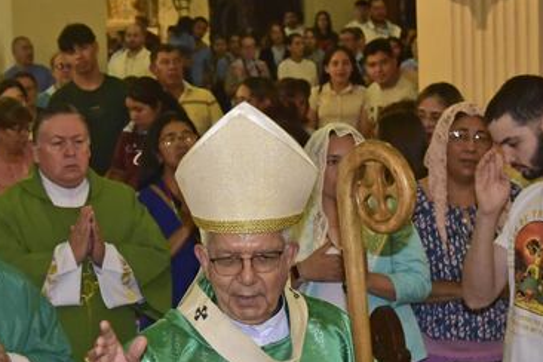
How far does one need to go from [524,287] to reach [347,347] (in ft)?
3.93

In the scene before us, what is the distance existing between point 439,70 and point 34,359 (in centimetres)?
438

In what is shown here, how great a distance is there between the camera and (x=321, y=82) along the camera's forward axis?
53.9 ft

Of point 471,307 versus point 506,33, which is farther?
point 506,33

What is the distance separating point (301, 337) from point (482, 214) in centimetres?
131

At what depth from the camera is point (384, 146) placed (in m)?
3.29

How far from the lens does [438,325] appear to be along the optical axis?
216 inches

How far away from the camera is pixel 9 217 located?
5825mm

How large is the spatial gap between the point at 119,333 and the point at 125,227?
418mm

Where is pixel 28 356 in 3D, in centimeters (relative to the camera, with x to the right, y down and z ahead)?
(-72, 52, 441)

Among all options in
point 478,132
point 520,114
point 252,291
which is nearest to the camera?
point 252,291

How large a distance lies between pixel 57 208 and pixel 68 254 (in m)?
0.35

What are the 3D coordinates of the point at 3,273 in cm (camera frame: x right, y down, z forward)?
(-79, 28, 444)

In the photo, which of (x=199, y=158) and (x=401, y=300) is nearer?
(x=199, y=158)

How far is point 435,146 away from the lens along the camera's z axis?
552cm

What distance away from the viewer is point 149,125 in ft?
26.5

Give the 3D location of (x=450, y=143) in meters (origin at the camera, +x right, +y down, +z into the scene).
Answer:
(0.66, -0.14, 5.63)

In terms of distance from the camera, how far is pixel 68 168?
5.74m

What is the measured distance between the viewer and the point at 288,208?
3444 mm

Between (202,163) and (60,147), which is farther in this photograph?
(60,147)

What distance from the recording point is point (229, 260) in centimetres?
338

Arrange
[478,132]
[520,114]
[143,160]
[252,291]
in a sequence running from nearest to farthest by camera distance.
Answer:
[252,291]
[520,114]
[478,132]
[143,160]

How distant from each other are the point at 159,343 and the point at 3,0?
950 centimetres
